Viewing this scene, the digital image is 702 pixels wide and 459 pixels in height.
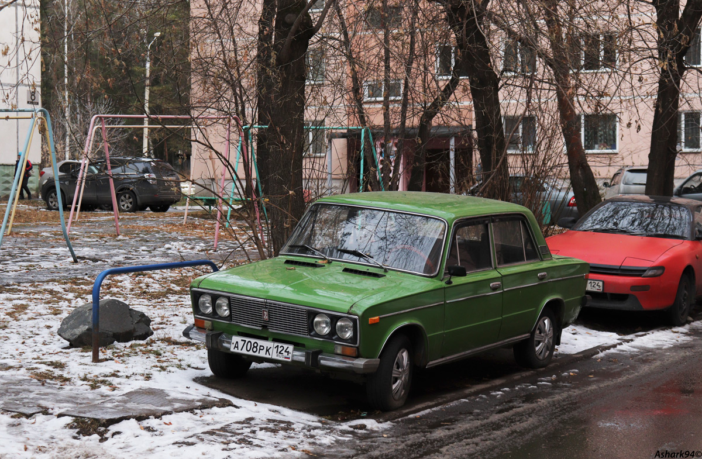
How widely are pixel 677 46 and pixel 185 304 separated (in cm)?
1016

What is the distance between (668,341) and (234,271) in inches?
216

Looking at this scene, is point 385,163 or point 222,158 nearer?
point 222,158

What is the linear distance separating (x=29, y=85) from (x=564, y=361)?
7331 mm

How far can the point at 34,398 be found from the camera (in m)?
5.78

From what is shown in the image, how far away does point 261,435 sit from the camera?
529cm

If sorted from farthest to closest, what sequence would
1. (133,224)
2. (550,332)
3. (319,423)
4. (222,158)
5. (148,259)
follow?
(133,224) → (148,259) → (222,158) → (550,332) → (319,423)

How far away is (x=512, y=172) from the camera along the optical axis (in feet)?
42.7

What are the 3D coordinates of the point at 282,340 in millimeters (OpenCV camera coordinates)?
(-533, 858, 6070)

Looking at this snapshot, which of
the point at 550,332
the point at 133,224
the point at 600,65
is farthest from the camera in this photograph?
the point at 133,224

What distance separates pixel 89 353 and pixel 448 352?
10.8 feet

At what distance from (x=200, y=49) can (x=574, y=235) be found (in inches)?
228

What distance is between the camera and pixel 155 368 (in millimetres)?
6879

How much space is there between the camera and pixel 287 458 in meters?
4.91

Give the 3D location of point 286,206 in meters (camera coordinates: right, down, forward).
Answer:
(-0.86, -0.31, 10.48)

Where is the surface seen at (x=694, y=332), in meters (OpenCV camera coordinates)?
(4.35, 1.31, 9.92)

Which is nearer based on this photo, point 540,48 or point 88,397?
point 88,397

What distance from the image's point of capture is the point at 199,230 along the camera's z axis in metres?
19.6

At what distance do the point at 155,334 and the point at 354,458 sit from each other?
3.79m

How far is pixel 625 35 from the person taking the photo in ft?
35.1

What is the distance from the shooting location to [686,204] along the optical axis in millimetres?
11273

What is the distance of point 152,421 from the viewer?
5387 millimetres

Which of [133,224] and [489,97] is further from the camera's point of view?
[133,224]
